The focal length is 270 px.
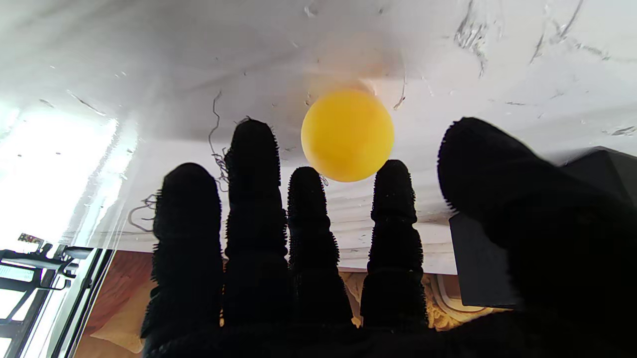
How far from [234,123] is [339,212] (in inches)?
5.67

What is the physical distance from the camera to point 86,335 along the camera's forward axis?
532mm

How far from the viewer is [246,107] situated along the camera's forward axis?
0.446ft

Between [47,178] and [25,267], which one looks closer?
[47,178]

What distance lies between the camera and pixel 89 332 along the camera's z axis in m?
0.535

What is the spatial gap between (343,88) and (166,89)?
0.273 ft

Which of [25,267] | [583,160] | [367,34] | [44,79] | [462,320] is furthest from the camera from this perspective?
[25,267]

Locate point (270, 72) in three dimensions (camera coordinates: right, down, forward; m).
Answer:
(-0.019, -0.045, 0.116)

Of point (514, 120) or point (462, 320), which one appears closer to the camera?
point (514, 120)

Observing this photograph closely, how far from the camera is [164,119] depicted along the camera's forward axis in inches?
5.81

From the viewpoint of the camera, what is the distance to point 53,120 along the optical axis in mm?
153

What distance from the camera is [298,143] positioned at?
0.160 m

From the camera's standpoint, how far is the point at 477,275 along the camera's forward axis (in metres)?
0.209

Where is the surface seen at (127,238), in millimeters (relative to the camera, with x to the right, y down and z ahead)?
(-280, 89, 400)

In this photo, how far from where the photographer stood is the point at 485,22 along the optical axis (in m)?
0.092

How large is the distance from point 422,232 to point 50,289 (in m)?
3.600

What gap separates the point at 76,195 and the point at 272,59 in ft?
0.857

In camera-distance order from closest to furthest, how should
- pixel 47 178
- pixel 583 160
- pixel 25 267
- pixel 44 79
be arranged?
pixel 44 79
pixel 583 160
pixel 47 178
pixel 25 267

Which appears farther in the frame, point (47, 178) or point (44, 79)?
point (47, 178)

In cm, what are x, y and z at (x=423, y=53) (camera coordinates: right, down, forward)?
(4.1, -4.8, 10.4)

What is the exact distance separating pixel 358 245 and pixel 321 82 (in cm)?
28.2

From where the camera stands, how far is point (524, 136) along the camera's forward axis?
144 mm

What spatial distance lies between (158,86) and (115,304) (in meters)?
0.644
